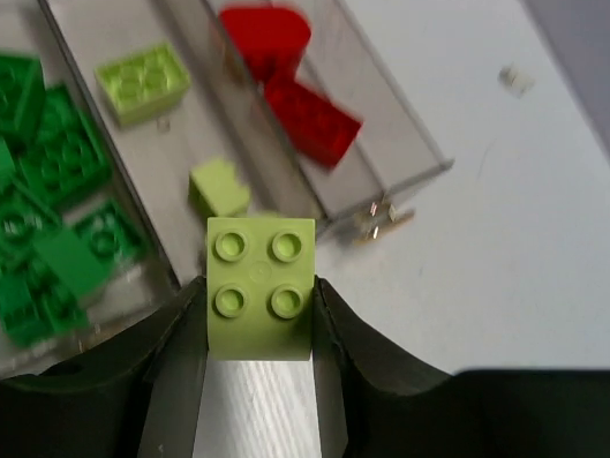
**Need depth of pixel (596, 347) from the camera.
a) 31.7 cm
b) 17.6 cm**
a

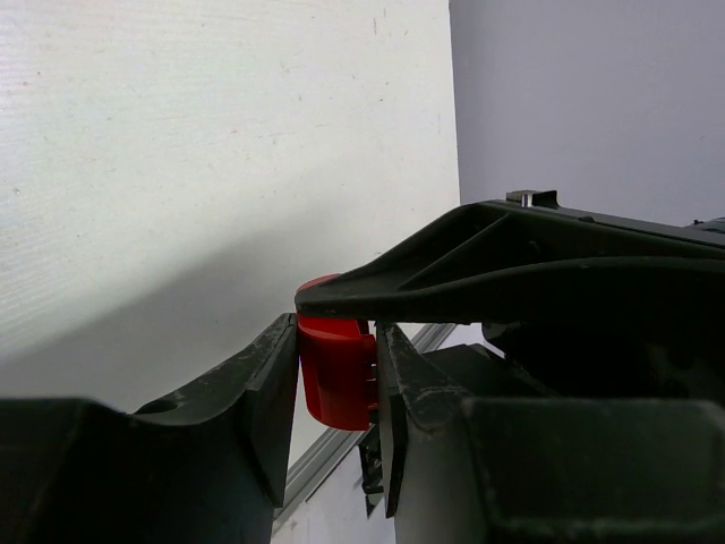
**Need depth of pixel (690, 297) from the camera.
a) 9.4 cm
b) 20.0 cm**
a

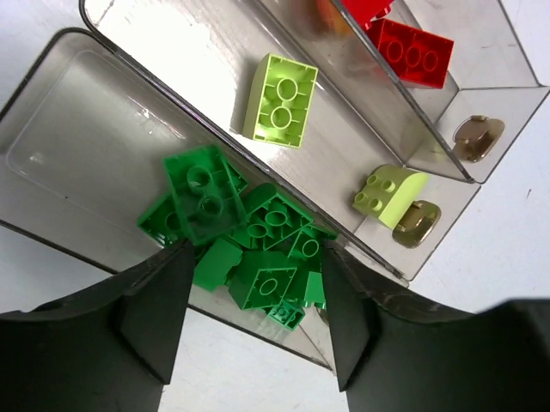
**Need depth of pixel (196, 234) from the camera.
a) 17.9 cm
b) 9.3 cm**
a

